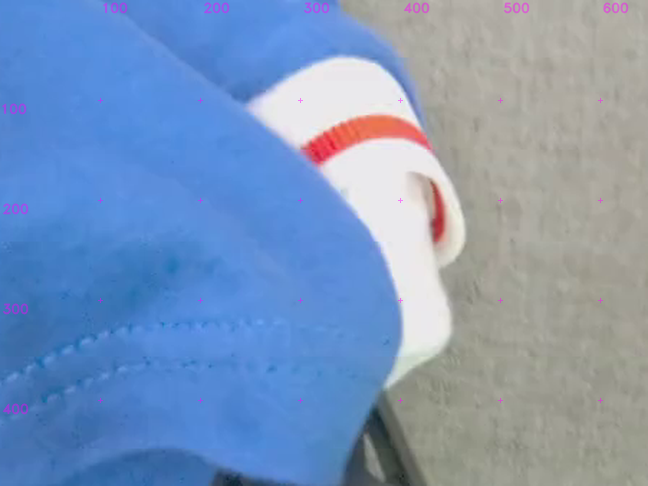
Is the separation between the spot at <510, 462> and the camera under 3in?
nope
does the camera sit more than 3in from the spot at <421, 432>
yep
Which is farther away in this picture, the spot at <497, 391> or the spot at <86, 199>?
spot at <497, 391>
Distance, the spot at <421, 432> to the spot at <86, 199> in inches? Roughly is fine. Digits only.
4
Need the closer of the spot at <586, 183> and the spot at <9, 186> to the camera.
spot at <9, 186>
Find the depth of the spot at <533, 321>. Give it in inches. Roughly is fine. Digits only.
6
